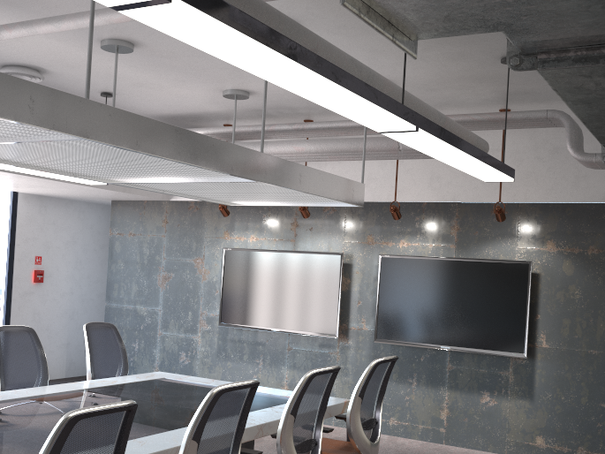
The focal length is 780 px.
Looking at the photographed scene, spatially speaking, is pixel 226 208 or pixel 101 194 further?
pixel 101 194

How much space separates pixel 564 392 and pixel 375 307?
209 cm

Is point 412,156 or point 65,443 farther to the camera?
point 412,156

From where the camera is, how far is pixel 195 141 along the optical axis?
4.56 meters

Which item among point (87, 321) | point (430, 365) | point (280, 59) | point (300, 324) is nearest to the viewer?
point (280, 59)

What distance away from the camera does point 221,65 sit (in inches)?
253

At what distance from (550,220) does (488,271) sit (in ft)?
2.55

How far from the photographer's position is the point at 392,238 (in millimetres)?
8607

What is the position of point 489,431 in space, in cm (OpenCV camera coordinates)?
(190, 208, 794)

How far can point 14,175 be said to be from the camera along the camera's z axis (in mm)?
8035

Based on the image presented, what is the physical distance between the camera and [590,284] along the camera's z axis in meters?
7.60

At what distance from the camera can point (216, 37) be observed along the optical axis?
8.37ft

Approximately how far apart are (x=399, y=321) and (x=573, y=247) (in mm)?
1902

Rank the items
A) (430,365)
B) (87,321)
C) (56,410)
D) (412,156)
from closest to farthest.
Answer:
(56,410)
(412,156)
(430,365)
(87,321)

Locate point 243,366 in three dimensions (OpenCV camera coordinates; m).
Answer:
(-0.72, 1.68, 9.39)

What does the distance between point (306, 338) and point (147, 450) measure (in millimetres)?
5146

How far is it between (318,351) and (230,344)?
1.20 meters

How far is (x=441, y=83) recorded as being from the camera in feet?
21.8

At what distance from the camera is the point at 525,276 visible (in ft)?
25.5

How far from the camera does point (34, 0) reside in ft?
16.5

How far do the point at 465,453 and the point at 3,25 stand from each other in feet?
18.8

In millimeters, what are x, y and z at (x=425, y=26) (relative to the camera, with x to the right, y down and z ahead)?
(468, -764, 3055)

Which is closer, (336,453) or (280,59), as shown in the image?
(280,59)
